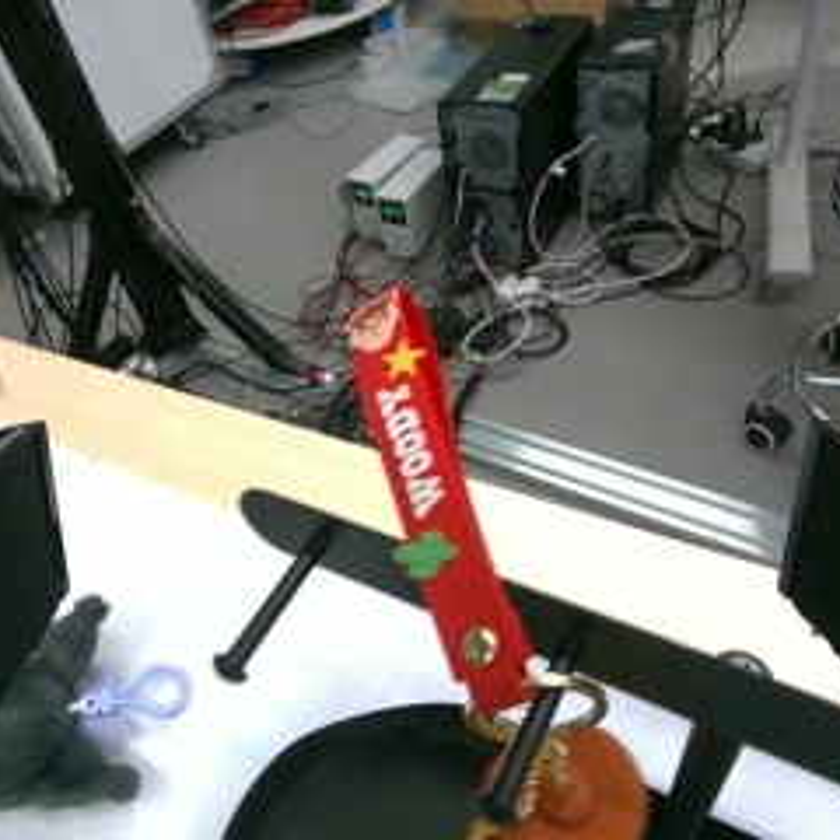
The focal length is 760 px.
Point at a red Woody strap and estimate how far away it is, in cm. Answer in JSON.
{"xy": [393, 351], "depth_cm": 18.0}
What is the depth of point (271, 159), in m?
2.129
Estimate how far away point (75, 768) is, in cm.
32.7
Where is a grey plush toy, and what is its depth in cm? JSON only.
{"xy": [36, 761], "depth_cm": 31.9}
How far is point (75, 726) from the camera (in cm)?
34.6
